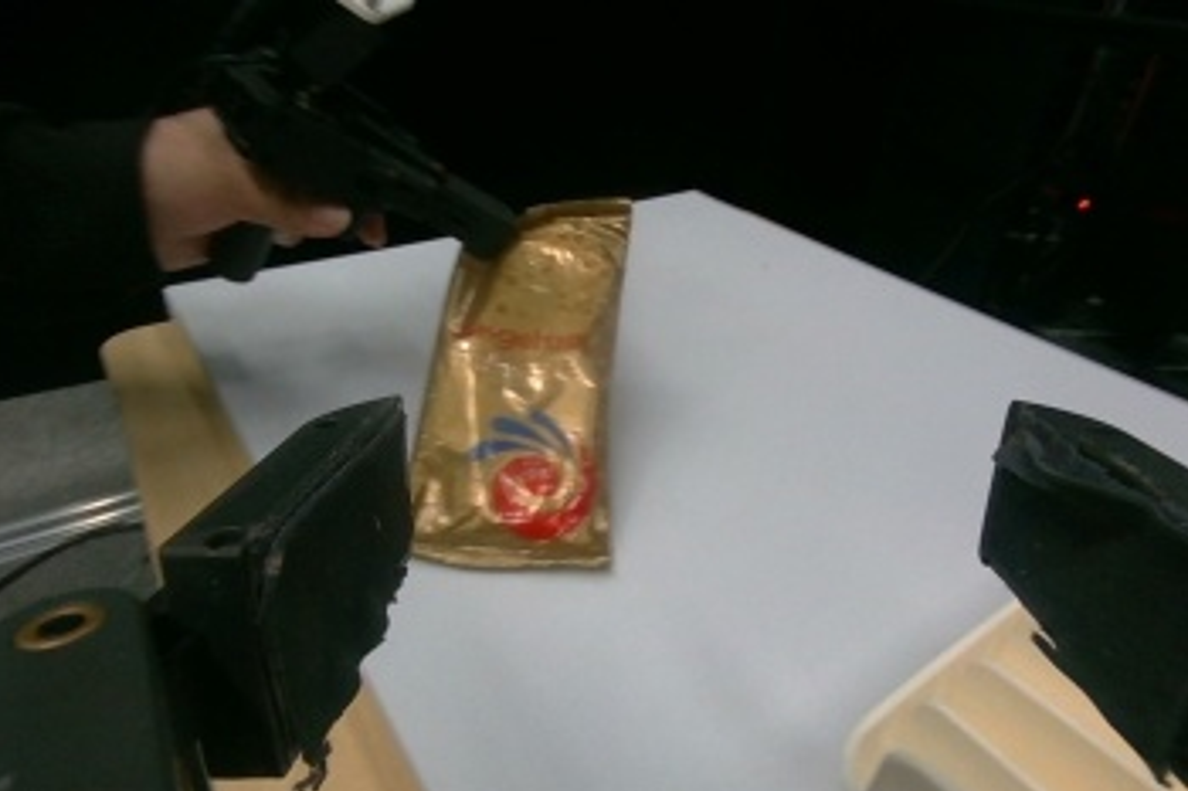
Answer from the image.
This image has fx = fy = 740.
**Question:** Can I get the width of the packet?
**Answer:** 8.6 centimetres

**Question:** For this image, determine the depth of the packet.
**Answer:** 34.0 centimetres

